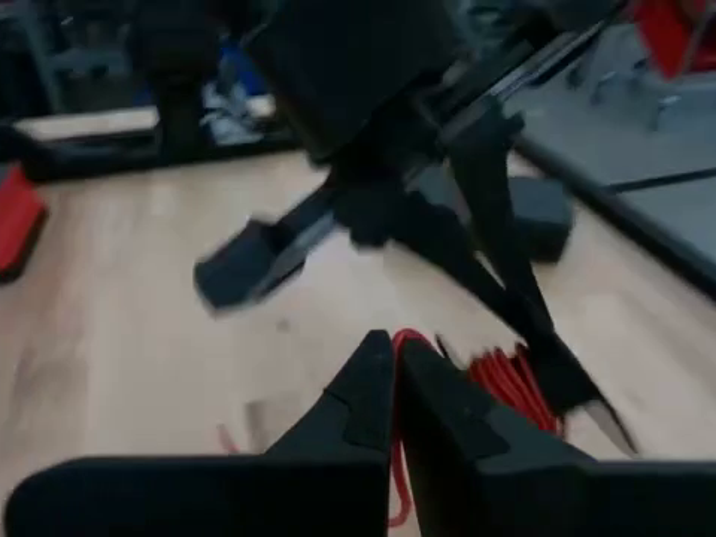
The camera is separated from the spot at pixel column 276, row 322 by 34.7 cm.
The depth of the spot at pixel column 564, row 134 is 247.7 cm.
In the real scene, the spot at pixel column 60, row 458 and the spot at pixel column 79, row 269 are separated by 17.5 cm, point to point.
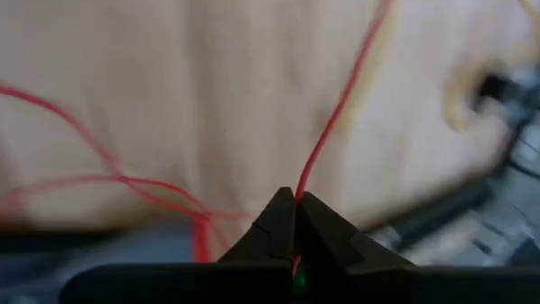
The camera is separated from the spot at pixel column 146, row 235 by 16.6 cm.
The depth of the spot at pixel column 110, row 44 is 13.3 cm.
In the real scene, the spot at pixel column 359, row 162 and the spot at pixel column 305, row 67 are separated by 12.0 cm, point to point.
